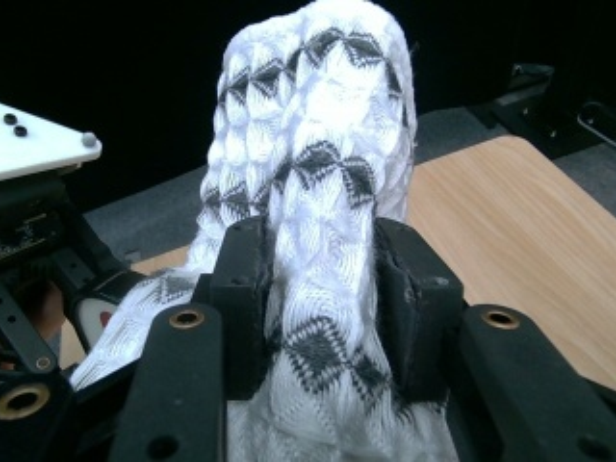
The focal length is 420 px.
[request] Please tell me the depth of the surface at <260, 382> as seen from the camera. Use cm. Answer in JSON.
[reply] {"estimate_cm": 7.8}
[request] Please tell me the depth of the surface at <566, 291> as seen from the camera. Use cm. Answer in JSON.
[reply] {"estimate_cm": 40.6}
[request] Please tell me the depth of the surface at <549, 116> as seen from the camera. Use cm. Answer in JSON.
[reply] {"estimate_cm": 141.7}
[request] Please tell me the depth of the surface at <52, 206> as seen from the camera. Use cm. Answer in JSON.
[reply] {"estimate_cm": 18.4}
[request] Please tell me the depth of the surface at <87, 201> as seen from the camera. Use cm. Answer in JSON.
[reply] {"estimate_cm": 127.4}
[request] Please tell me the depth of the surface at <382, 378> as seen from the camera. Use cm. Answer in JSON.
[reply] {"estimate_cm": 7.9}
